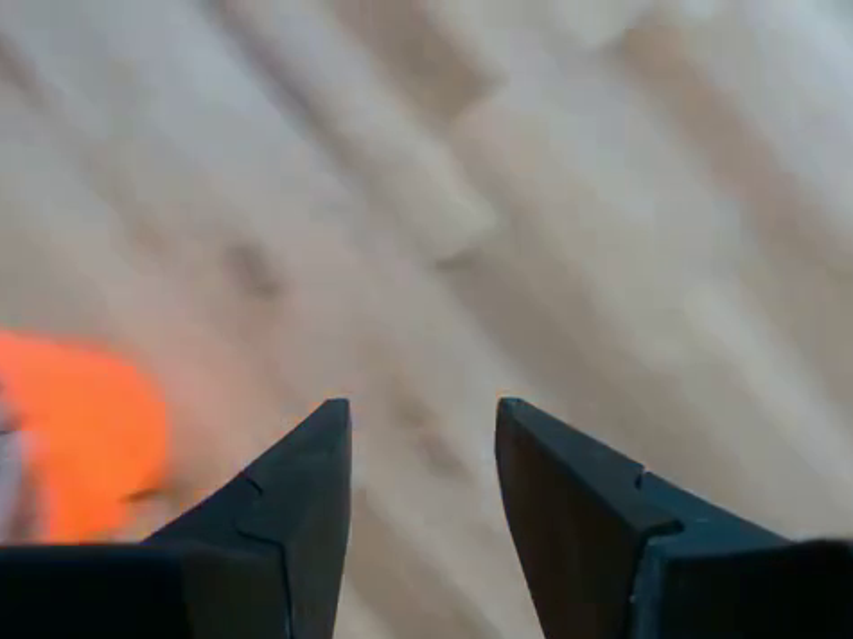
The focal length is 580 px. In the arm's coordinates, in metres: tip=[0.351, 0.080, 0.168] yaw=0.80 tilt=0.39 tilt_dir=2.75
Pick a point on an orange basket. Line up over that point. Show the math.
Orange basket: at (85, 404)
Where the gripper would land: (454, 361)
Gap right in the image ≈ -0.144 m
Gap up in the image ≈ -0.014 m
Image right, in the arm's axes = (cos(yaw), sin(yaw)) = (cos(0.80), sin(0.80)) = (0.697, 0.717)
Image up, in the arm's axes = (-sin(yaw), cos(yaw)) = (-0.717, 0.697)
Move = gap right · image right + gap up · image up = -0.144 · (0.697, 0.717) + (-0.014) · (-0.717, 0.697) = (-0.090, -0.113) m
New position = tip + move = (0.351, 0.080) + (-0.090, -0.113) = (0.261, -0.033) m
Distance to move = √((-0.090)² + (-0.113)²) = 0.144 m
Already lined up (within 0.02 m)? 0.144 ≥ 0.02, so no
